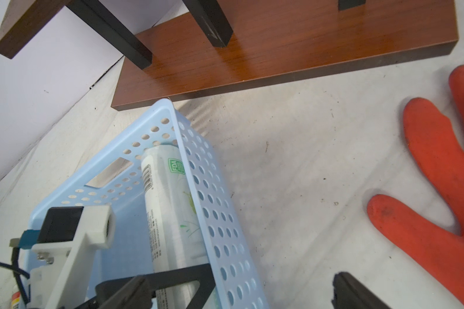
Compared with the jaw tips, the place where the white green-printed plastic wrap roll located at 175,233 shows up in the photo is higher.
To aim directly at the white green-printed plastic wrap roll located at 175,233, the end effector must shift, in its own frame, down.
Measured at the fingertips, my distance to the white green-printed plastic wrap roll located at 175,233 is 10 cm.
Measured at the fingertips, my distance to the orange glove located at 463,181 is 17 cm.
